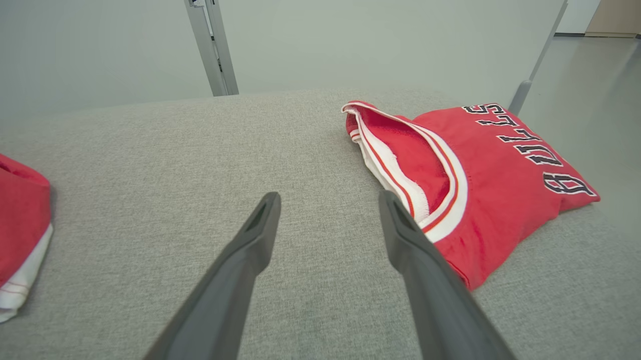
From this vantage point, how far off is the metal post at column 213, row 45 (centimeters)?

64.6 centimeters.

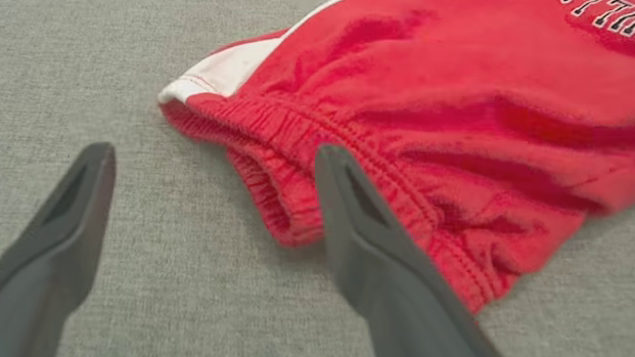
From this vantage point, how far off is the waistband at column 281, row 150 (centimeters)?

16.6 centimeters.

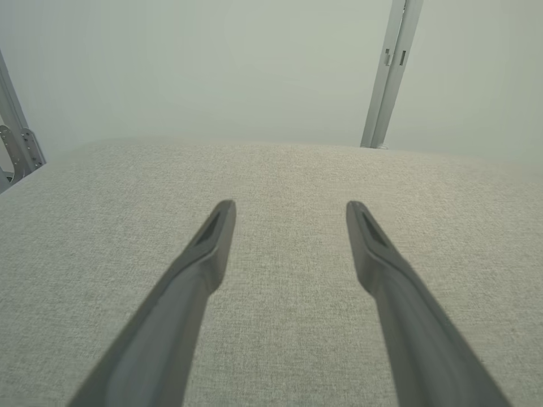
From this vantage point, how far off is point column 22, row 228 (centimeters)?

27.3 centimeters.

